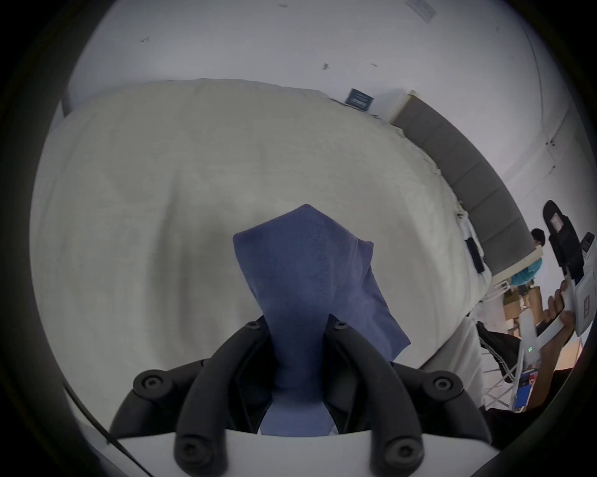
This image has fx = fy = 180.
Operator: Checking: how far is the point at (344, 335) from my camera right now? Tell me briefly.
Robot: Somewhere near 80 mm.
Operator: Which one's further back, the point at (179, 333) or the point at (426, 179)? Answer in a sentence.
Robot: The point at (426, 179) lies farther out.
Operator: distance between the point at (179, 333) and the point at (258, 316)? Answer in a sentence.
Robot: I'd say 95 mm.
